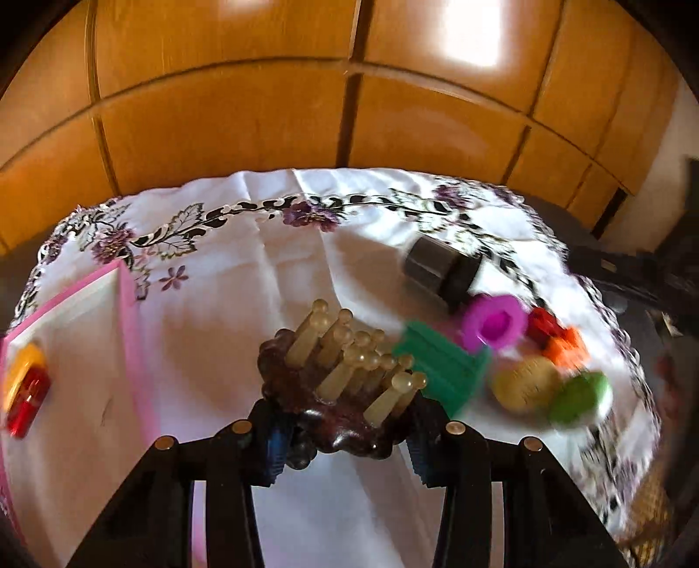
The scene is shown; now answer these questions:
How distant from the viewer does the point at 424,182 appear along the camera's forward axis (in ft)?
1.136

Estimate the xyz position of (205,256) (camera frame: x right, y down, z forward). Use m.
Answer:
(-0.121, -0.042, 0.204)

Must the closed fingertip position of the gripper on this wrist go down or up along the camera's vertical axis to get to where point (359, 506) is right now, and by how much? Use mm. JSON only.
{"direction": "down", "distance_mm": 73}

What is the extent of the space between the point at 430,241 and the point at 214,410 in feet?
0.637

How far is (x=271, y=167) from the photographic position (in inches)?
13.93

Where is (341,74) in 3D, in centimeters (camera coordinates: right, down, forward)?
(-0.7, -31.2, 26.4)

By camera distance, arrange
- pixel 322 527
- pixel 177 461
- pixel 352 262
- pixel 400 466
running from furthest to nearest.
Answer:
pixel 352 262, pixel 400 466, pixel 322 527, pixel 177 461

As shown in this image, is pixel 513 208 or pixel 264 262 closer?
pixel 264 262

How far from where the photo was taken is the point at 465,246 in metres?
0.272

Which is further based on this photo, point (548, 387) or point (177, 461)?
point (548, 387)

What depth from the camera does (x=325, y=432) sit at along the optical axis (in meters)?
0.077

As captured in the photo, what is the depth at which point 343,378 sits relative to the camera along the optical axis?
86 millimetres

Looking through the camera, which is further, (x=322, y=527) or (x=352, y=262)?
(x=352, y=262)

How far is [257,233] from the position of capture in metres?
0.231

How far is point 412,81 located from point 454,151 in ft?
0.525

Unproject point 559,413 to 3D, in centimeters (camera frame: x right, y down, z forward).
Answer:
(15.8, 8.1, 14.1)

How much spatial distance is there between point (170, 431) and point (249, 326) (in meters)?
0.089

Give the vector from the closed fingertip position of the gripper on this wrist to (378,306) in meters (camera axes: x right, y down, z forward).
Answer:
(0.024, -0.034, 0.072)

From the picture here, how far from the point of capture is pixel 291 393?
83mm

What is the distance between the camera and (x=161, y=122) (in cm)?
23.2

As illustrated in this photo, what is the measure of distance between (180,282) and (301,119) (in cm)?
28.0

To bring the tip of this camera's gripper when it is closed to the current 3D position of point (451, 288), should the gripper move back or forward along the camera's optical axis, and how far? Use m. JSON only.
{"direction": "forward", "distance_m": 0.054}

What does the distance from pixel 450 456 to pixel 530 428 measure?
5.76 inches

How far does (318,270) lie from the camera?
0.213 meters

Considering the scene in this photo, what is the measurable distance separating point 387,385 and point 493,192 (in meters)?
0.439

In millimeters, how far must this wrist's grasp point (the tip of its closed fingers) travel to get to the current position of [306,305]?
76

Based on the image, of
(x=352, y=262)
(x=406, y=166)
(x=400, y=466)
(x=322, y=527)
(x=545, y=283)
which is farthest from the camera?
(x=406, y=166)
